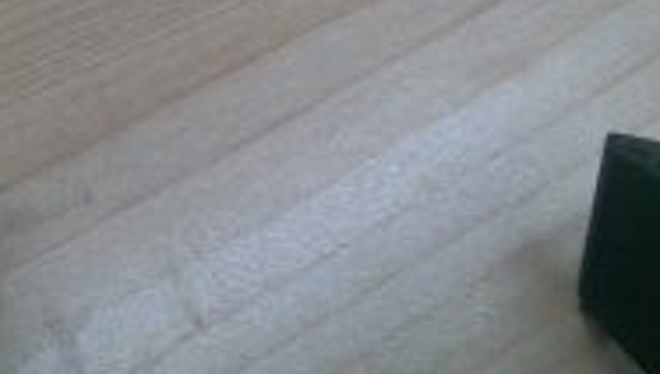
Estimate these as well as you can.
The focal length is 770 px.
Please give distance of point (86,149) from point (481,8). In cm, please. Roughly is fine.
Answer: They're about 7 cm apart.
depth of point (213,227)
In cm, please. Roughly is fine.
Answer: 10 cm, roughly.
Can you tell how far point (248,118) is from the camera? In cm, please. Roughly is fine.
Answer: It's 11 cm away.
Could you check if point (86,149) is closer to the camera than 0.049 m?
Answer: Nope.
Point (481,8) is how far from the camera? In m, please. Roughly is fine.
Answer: It's roughly 0.12 m from the lens.
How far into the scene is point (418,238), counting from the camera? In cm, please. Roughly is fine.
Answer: About 11 cm from the camera.
